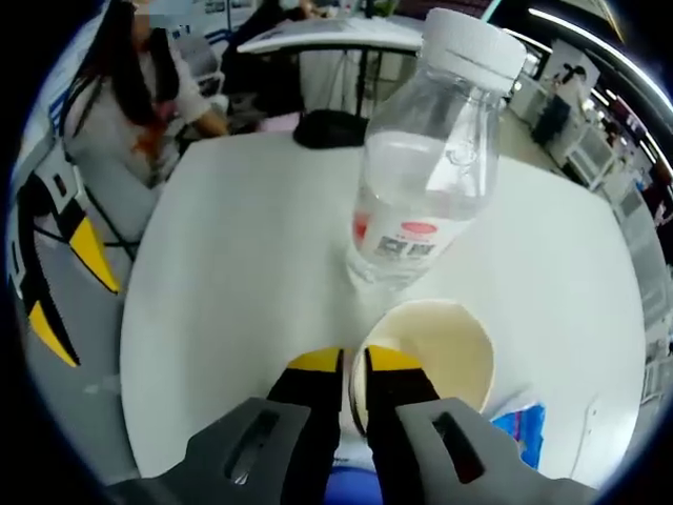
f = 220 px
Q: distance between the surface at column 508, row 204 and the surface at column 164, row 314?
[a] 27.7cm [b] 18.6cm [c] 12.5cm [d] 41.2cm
[d] 41.2cm
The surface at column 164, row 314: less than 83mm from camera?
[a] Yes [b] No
[b] No
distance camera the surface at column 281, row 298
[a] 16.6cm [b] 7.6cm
[a] 16.6cm
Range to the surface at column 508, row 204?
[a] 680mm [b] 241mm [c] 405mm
[b] 241mm
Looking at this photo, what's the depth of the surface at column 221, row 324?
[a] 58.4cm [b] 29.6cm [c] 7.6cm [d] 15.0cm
[d] 15.0cm
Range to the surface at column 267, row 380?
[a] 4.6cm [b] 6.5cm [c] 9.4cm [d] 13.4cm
[d] 13.4cm
